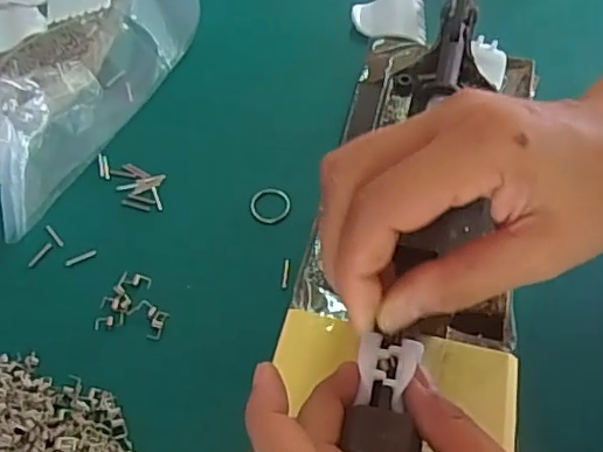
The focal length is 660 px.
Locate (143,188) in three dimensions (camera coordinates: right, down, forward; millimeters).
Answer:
(-85, -20, 359)

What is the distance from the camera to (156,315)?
32.0 cm

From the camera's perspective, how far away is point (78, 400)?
0.30m

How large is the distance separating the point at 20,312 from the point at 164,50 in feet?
0.57

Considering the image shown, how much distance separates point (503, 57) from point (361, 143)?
18.1 centimetres

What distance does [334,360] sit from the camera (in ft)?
0.97

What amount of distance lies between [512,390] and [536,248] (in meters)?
0.09

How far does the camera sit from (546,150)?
0.22 metres

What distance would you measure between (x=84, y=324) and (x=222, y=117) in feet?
0.47

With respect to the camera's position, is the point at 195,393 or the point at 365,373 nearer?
the point at 365,373

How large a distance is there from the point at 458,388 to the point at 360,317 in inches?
3.37

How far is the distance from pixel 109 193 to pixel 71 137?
4.2cm

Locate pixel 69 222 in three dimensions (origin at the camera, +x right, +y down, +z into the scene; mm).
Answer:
(-121, -2, 349)

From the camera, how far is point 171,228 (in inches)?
13.65

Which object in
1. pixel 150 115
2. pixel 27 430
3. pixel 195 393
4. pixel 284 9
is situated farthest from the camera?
pixel 284 9

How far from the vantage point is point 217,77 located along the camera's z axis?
1.320ft

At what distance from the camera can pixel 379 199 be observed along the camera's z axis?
0.722 ft

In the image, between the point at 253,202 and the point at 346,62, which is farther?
the point at 346,62

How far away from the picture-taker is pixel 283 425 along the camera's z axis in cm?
21.7

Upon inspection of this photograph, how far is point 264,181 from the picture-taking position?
14.21 inches

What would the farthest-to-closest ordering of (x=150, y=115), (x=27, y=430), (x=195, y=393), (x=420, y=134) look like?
(x=150, y=115) > (x=195, y=393) > (x=27, y=430) > (x=420, y=134)

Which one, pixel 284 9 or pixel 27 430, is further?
pixel 284 9

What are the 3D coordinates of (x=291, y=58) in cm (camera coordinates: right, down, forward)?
(-0.6, -10.2, 41.1)
